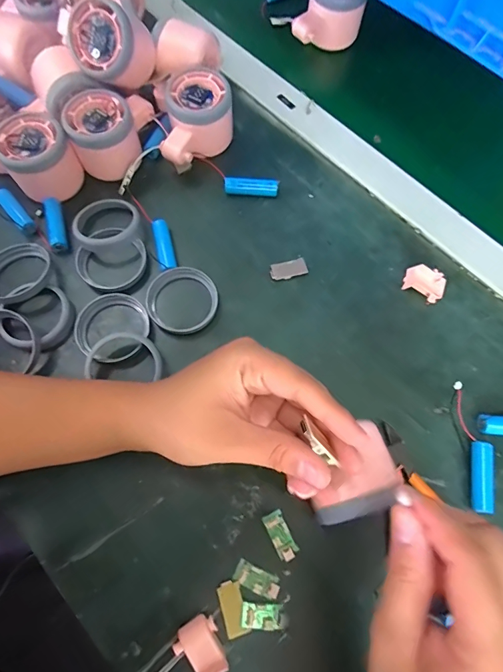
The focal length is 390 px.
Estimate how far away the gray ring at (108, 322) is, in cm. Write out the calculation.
Edge pixels: (73, 329), (151, 329)
Physical size ~ 6.3 cm
Size in pixels = 151 - 73 = 78 px
Distance from the camera = focal length * physical size / size in pixels = 390 * 6.3 / 78 = 31.5 cm
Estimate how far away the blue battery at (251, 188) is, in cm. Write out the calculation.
Edge pixels: (223, 185), (278, 188)
Physical size ~ 5.2 cm
Size in pixels = sqrt((278 - 223)**2 + (188 - 185)**2) = 55 px
Distance from the camera = focal length * physical size / size in pixels = 390 * 5.2 / 55 = 36.9 cm
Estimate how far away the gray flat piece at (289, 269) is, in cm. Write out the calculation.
Edge pixels: (269, 274), (306, 265)
Physical size ~ 3.4 cm
Size in pixels = sqrt((306 - 269)**2 + (274 - 265)**2) = 38 px
Distance from the camera = focal length * physical size / size in pixels = 390 * 3.4 / 38 = 34.9 cm
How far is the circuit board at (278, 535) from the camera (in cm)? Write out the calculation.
Edge pixels: (269, 513), (292, 560)
Physical size ~ 3.7 cm
Size in pixels = sqrt((292 - 269)**2 + (560 - 513)**2) = 52 px
Distance from the camera = focal length * physical size / size in pixels = 390 * 3.7 / 52 = 27.8 cm
